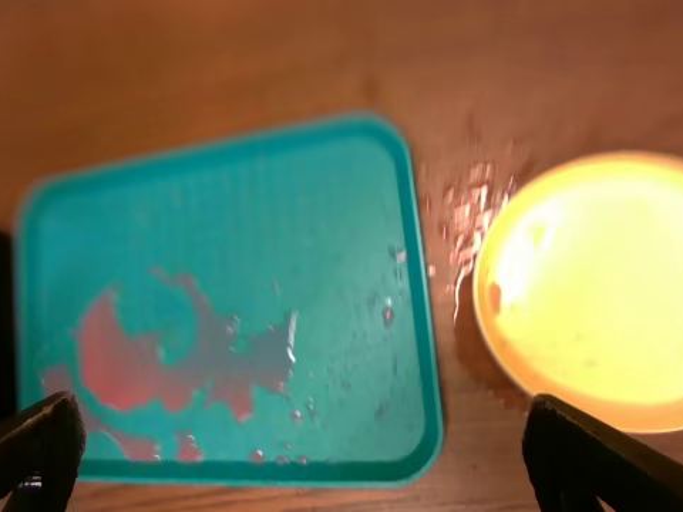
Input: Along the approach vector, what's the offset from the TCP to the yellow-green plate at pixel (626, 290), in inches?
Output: 8.8 in.
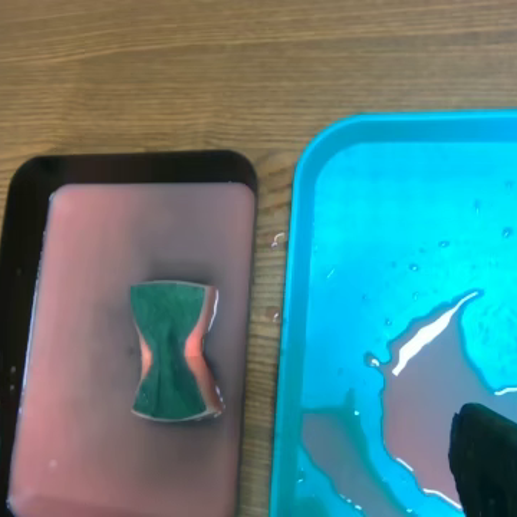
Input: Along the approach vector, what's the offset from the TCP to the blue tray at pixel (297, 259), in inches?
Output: 8.2 in.
